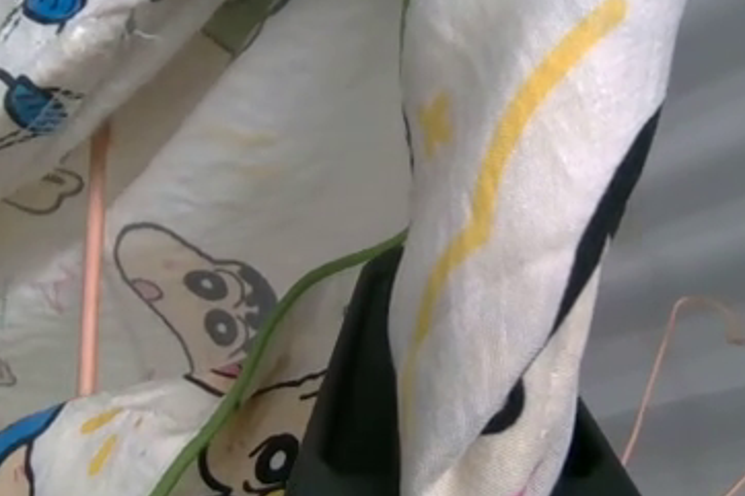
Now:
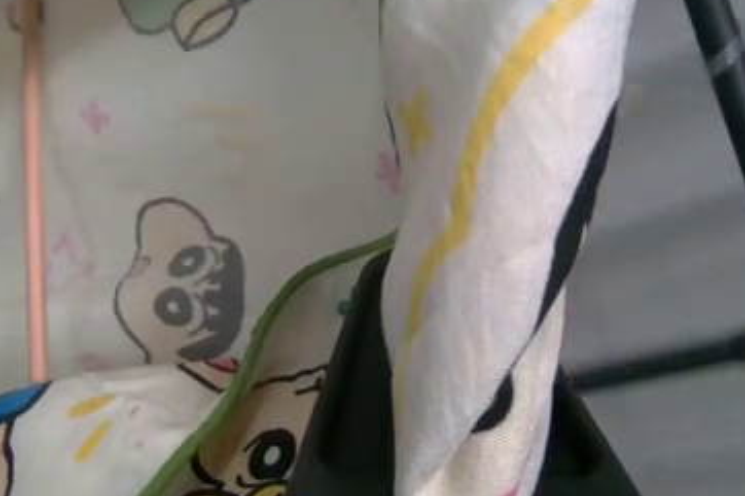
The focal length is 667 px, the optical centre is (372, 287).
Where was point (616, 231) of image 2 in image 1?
out of view
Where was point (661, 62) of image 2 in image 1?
out of view
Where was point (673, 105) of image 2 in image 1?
out of view
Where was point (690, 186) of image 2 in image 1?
out of view
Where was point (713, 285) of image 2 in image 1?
out of view
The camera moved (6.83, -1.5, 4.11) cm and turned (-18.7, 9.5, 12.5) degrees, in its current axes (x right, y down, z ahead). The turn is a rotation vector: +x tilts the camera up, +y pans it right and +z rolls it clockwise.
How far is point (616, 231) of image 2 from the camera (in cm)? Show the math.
In image 1: out of view, so can't triangulate
Estimated depth ≈ 102.1 cm
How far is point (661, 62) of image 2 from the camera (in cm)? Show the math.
In image 1: out of view, so can't triangulate
Estimated depth ≈ 93.0 cm
